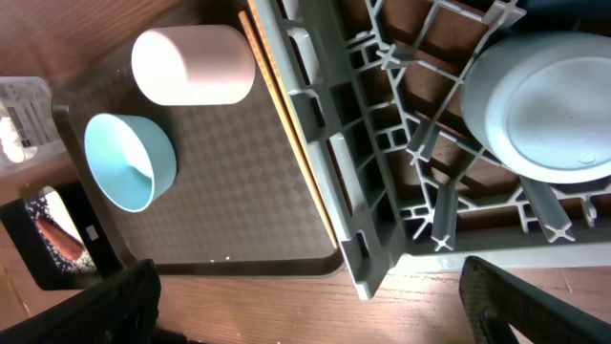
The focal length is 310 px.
Before I pick it up, is the small light-blue bowl seen at (130,154) wider than 2in?
Yes.

What is the distance between the camera and the small light-blue bowl seen at (130,154), in inches? Round it.
16in.

